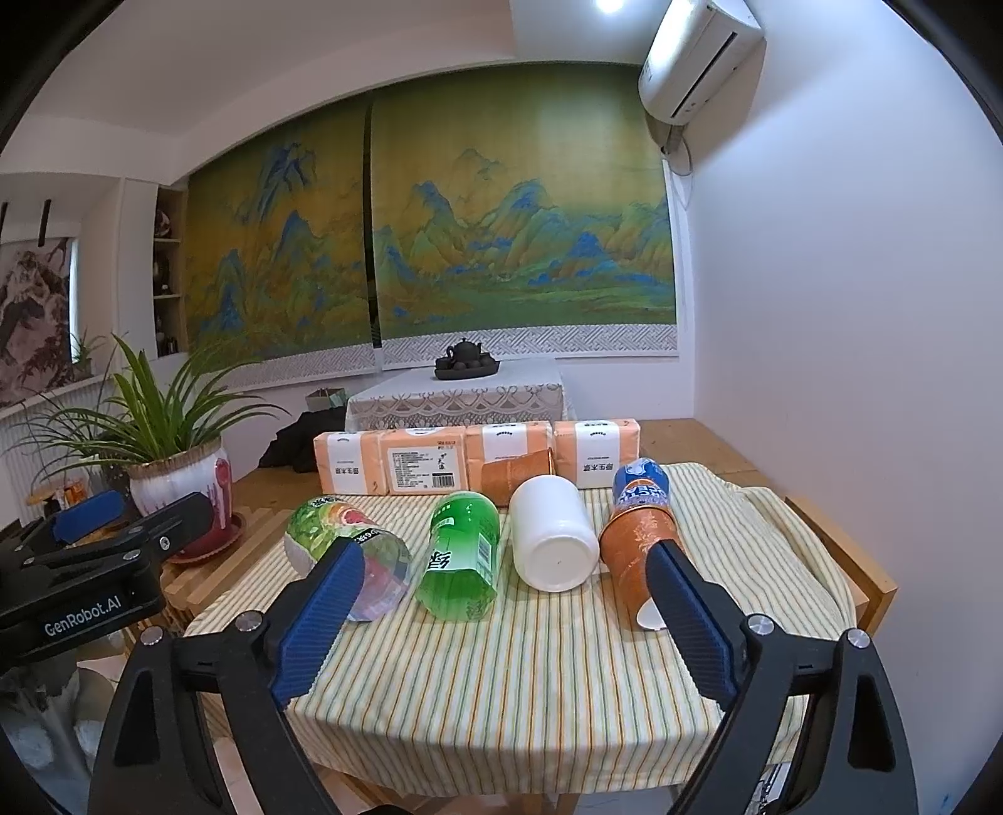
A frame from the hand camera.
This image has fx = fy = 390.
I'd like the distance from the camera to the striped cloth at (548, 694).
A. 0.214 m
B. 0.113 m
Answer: A.
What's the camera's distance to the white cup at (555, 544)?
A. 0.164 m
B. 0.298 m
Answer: B.
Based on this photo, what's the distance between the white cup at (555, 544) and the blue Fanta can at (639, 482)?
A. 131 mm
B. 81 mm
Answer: A.
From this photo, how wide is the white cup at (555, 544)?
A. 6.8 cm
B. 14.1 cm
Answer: A.
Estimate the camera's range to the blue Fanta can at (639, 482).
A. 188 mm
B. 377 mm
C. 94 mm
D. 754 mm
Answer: B.
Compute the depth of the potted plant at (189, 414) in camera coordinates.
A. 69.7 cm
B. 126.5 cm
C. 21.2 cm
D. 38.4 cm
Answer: D.
